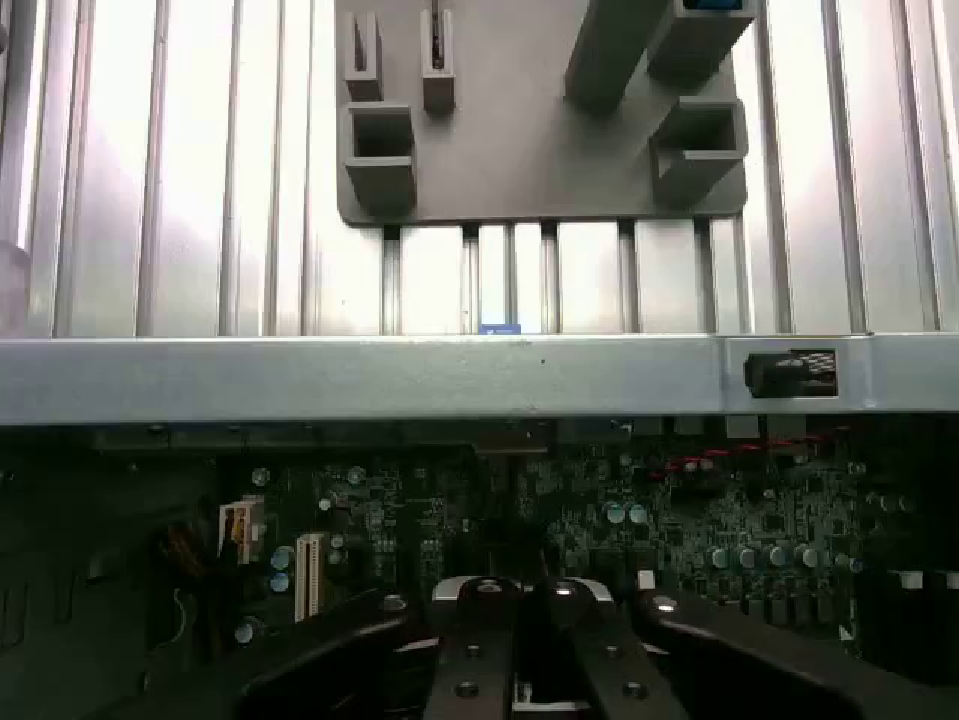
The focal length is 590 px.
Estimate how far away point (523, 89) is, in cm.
30.1
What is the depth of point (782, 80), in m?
0.314
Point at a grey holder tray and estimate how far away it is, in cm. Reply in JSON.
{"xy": [537, 131], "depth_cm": 29.8}
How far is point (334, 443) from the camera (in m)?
0.157
